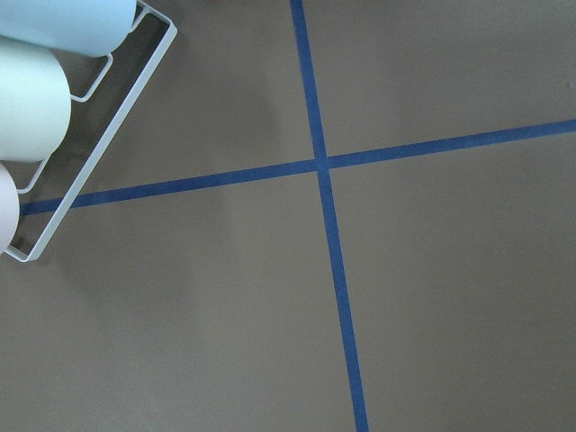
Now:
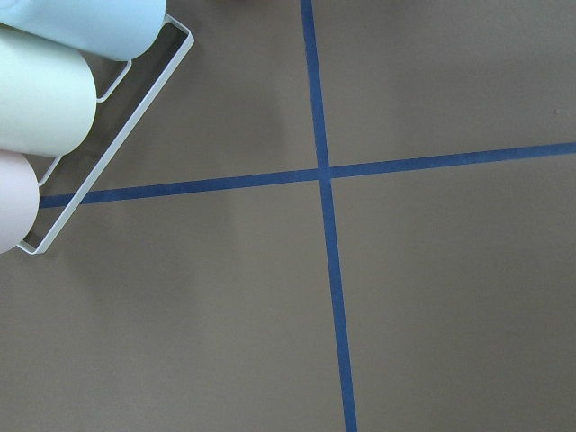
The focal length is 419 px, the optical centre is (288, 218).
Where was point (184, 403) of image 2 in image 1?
[188, 408]
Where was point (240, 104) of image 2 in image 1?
[230, 95]
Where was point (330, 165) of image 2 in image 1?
[328, 154]
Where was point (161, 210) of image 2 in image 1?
[153, 210]
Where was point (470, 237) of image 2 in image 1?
[480, 224]
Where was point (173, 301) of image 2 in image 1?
[171, 304]
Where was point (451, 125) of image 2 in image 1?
[455, 105]
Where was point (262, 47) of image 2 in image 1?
[249, 33]
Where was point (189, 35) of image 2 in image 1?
[171, 25]
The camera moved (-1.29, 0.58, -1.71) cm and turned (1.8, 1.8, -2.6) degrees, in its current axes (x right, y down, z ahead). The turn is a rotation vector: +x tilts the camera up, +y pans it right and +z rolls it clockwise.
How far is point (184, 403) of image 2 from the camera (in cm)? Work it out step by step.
Same point in image 1: (188, 408)
Lens distortion: small
Without the rotation = (188, 408) rotated by (-1.8, -1.8, 2.6) degrees = (163, 421)
Parallax in x = 163 - 184 = -21 px
Pixels from centre = 163 - 288 = -125 px
Depth = (focal length × move right - pixels from centre × move ahead) / parallax = (419 × (-1.29) - (-125) × (-1.71)) / (-21) = (-540.51 - 213.75) / (-21) = -754.26 / (-21) = 35.9 cm
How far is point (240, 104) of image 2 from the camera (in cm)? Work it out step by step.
Same point in image 1: (230, 95)
Lens distortion: small
Without the rotation = (230, 95) rotated by (-1.8, -1.8, 2.6) degrees = (222, 106)
Parallax in x = 222 - 240 = -18 px
Pixels from centre = 222 - 288 = -66 px
Depth = (focal length × move right - pixels from centre × move ahead) / parallax = (419 × (-1.29) - (-66) × (-1.71)) / (-18) = (-540.51 - 112.86) / (-18) = -653.37 / (-18) = 36.3 cm
